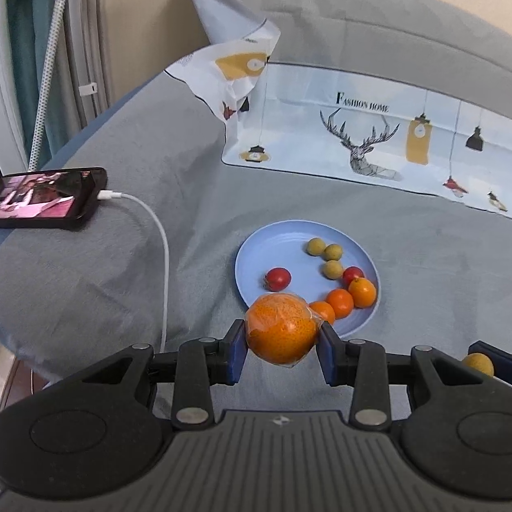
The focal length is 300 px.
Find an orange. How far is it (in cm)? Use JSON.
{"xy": [338, 298], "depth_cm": 36.7}
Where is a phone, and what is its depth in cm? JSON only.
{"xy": [61, 197], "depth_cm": 22.1}
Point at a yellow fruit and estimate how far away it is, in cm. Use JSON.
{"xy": [332, 269], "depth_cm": 40.9}
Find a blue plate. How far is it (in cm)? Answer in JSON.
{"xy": [279, 243], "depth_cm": 43.8}
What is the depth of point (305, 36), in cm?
53.4
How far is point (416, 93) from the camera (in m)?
0.59
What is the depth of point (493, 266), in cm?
48.2
